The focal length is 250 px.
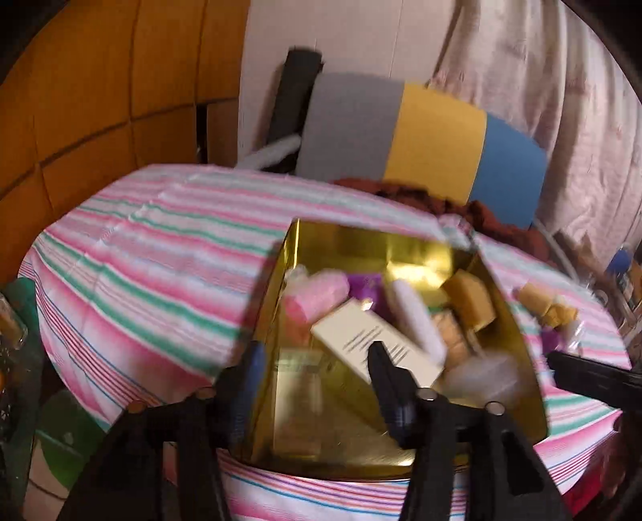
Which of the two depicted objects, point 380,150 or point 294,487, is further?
point 380,150

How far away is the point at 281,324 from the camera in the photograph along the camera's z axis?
0.244m

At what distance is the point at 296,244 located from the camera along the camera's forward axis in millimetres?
325

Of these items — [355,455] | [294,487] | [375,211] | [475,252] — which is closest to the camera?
[294,487]

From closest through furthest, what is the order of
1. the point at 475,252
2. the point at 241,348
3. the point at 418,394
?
the point at 418,394 < the point at 241,348 < the point at 475,252

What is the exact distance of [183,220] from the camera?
1.222 ft

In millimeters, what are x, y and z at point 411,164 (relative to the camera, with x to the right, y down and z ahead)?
(387, -469, 869)

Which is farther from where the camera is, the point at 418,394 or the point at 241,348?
the point at 241,348

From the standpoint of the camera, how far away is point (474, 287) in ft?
0.832

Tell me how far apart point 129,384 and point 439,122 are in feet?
3.801

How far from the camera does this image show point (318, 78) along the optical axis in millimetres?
812

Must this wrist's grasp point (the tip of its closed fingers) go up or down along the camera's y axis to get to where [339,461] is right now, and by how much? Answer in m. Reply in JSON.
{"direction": "down", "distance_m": 0.106}

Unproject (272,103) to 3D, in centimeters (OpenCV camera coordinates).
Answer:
(-24.3, -99.2, 110.9)

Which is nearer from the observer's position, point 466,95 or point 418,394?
point 418,394

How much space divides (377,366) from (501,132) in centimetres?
117.2

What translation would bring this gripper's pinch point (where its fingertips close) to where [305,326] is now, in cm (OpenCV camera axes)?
(-1.0, 0.9, 10.4)

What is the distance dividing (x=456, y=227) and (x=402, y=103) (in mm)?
669

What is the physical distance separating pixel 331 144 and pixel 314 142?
75 mm

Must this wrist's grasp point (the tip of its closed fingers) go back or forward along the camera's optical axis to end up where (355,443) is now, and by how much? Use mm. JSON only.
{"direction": "forward", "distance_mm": 34}

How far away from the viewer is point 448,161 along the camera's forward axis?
2.667 ft

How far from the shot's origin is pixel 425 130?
0.784 m

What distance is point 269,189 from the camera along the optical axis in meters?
0.482

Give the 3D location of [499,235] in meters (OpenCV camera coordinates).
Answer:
(0.556, -0.134, 0.587)

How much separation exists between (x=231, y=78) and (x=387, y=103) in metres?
0.854

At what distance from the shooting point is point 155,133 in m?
0.678

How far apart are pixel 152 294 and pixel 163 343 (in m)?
0.077

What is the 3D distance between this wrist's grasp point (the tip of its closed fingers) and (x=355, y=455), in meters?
0.112
